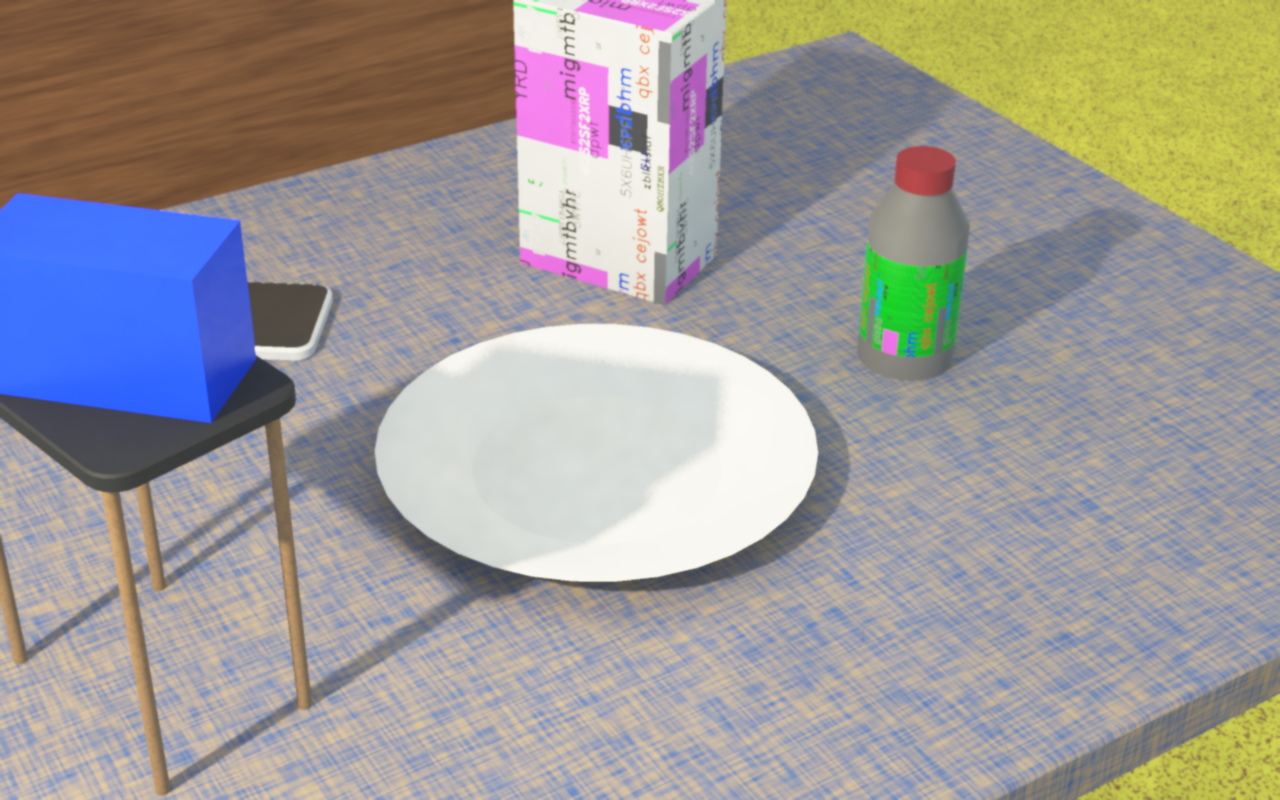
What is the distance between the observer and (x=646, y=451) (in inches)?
37.93

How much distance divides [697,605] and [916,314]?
0.224 m

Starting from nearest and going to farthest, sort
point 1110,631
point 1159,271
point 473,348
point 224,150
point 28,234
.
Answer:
point 28,234
point 1110,631
point 473,348
point 1159,271
point 224,150

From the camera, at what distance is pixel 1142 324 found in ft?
3.534

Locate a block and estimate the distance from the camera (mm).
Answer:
(122, 307), 680 mm

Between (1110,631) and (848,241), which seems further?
(848,241)

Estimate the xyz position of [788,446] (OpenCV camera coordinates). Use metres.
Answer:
(0.073, 0.023, 0.948)

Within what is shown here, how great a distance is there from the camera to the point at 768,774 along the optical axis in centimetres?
78.5

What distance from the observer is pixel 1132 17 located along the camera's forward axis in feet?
12.134

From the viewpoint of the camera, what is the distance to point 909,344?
3.327 feet

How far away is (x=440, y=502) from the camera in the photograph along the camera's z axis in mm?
913

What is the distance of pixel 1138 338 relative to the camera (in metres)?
1.065

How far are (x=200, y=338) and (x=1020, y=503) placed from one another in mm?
433

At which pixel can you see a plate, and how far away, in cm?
(596, 452), 96.2 cm

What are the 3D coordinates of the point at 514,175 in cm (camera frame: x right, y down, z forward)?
(-7.9, -14.1, 121.6)

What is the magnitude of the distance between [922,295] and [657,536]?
20.3 centimetres

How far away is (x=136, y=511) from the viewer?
924 millimetres

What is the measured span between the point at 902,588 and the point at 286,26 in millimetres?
817

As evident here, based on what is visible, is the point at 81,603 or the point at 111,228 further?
the point at 81,603
